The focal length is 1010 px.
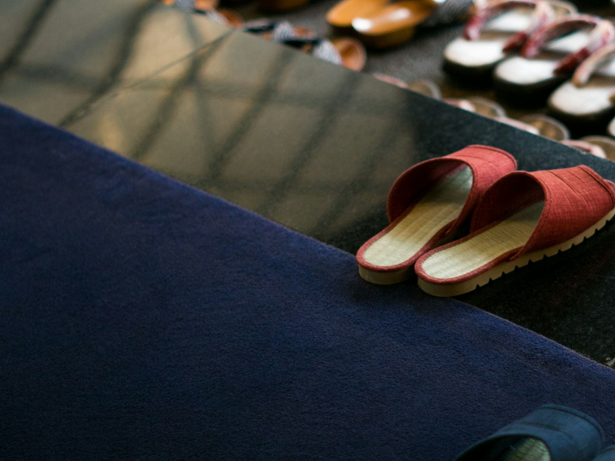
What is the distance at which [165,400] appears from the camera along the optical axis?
1.46 metres

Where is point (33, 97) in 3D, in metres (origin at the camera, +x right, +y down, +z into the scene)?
(-0.57, -0.28, 2.24)

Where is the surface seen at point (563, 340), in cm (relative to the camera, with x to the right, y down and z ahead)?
(36, 16, 140)

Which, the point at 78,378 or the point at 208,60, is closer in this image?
the point at 78,378

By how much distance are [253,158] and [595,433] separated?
3.18ft

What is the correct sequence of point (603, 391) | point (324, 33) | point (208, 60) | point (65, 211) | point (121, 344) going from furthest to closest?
point (324, 33)
point (208, 60)
point (65, 211)
point (121, 344)
point (603, 391)

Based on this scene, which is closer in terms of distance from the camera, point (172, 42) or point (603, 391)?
point (603, 391)

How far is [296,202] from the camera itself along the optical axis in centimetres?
180

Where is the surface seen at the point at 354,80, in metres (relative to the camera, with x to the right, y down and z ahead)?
(0.10, -0.31, 2.07)

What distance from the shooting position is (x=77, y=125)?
6.94ft

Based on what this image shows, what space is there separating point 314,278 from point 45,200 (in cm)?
58

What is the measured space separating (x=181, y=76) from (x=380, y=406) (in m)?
1.07

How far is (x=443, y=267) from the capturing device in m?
1.51

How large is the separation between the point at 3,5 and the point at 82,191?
2.99 feet

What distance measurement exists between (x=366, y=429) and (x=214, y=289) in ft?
1.30

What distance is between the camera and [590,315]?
143cm

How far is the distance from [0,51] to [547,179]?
56.9 inches

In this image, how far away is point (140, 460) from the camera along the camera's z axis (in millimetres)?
1382

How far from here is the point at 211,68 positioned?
2.20m

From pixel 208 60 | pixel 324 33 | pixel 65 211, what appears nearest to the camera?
pixel 65 211

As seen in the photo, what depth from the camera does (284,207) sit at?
179 cm

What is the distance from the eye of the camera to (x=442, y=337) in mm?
1444

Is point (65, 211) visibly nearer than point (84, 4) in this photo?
Yes
